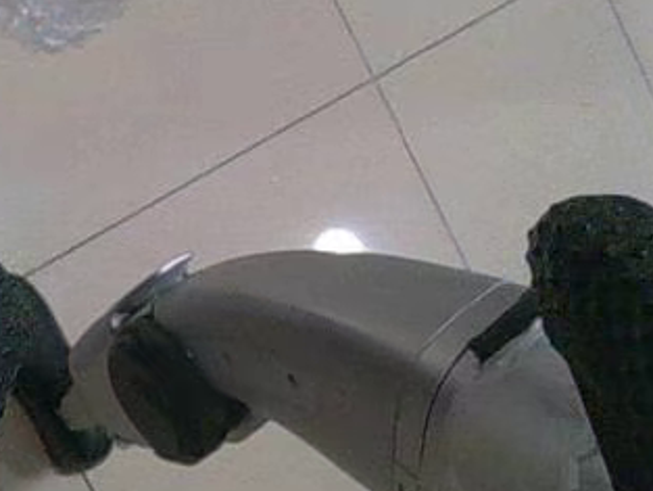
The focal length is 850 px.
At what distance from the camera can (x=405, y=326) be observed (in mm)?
274

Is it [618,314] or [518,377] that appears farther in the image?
[518,377]

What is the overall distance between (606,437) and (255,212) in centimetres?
73.1

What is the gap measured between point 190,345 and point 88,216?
1.181ft

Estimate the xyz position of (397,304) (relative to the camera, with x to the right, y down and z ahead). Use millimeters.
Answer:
(22, 19, 286)

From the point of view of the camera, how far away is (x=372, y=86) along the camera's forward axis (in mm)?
921

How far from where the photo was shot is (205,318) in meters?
0.361

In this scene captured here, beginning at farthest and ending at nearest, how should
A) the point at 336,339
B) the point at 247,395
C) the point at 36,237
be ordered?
the point at 36,237 → the point at 247,395 → the point at 336,339

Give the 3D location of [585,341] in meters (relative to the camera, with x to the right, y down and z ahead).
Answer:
(0.027, 0.010, 0.094)

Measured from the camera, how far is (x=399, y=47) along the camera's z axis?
3.102 feet

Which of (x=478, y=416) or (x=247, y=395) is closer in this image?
(x=478, y=416)

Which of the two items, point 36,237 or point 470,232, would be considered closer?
point 36,237

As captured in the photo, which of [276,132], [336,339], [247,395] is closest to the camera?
[336,339]

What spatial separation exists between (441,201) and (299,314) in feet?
2.233

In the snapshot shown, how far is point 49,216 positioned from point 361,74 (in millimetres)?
391

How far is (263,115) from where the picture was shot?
0.829 metres

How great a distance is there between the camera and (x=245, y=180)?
80.8 cm

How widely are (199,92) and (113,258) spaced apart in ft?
0.594

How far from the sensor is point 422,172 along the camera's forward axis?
957mm

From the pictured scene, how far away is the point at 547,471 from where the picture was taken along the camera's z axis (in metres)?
0.232

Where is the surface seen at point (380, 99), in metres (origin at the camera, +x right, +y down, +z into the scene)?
(0.056, -0.158, 0.926)

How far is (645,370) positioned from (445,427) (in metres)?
0.176

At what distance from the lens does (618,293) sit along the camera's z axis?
0.292 ft
